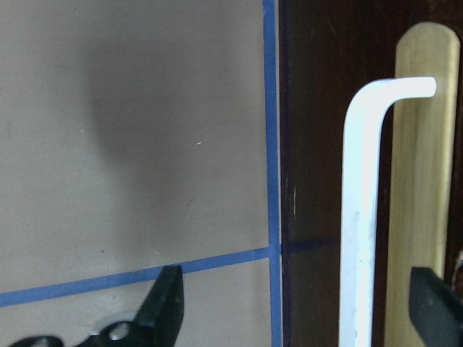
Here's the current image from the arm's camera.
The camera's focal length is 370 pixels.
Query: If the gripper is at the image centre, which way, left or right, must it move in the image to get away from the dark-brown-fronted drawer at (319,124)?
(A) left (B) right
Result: A
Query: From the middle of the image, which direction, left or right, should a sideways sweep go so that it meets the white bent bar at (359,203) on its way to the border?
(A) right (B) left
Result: A
